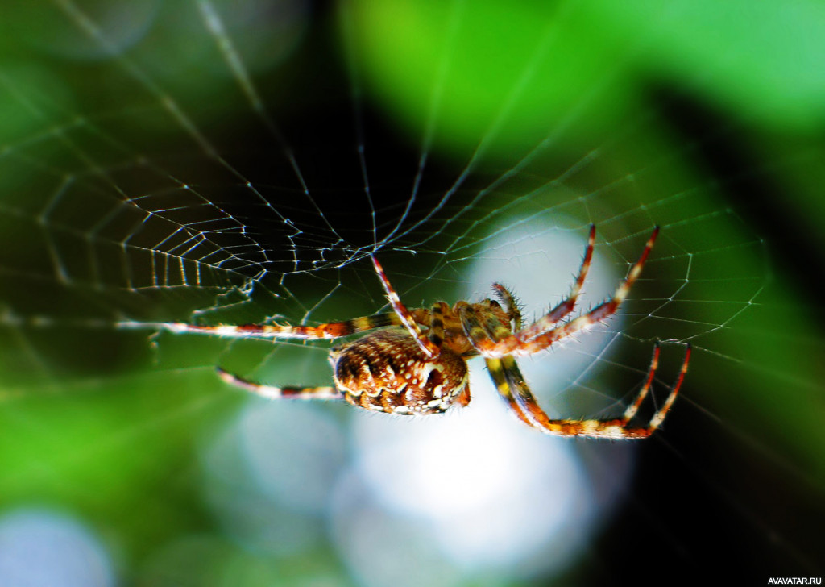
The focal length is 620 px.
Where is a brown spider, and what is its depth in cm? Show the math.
Position in the image: (445, 353)
Edge pixels: (165, 324), (689, 357)
Size in pixels = sqrt((689 - 165)^2 + (357 - 324)^2) = 525 px
Real size: about 4.0 cm
Depth = focal length * real size / size in pixels = 620 * 4.0 / 525 = 4.7 cm
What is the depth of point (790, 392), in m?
0.043
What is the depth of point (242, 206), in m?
0.044
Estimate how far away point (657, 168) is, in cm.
3.7
